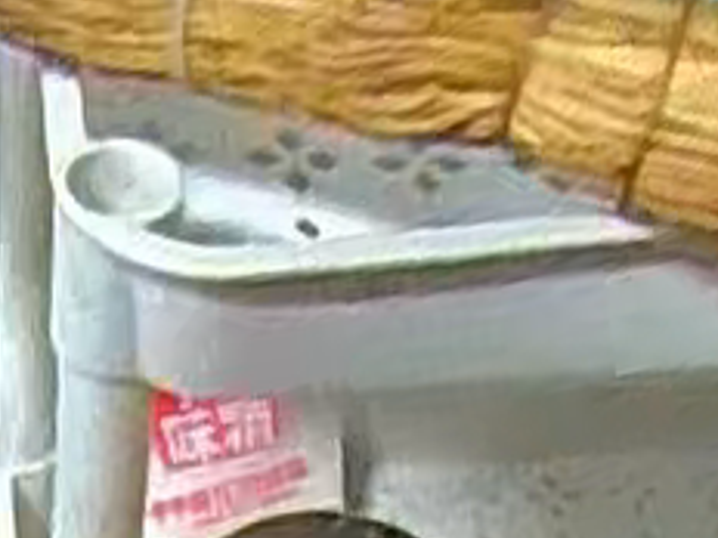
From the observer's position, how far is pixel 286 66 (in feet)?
1.165

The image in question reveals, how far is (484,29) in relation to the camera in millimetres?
352

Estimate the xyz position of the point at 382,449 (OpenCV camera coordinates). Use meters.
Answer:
(0.008, 0.060, 0.719)

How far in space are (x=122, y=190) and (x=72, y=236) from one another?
1.1 centimetres

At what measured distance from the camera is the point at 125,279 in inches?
14.24

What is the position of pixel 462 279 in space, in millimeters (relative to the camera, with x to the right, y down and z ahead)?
(18, 2, 371)

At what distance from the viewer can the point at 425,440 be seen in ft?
2.368

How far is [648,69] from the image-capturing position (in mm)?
347

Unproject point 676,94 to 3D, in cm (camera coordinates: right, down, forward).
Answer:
(5.0, -2.8, 34.6)

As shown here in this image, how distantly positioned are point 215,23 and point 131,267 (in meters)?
0.042

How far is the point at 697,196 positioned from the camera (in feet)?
1.155

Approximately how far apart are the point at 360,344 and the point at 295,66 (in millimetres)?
53

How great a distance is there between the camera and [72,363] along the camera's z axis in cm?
38.6

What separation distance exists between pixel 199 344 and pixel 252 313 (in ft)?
0.041

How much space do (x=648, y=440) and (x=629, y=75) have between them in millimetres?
397

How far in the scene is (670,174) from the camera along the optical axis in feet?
1.149

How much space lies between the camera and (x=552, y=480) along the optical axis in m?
0.733

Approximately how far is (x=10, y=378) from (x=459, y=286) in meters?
0.299
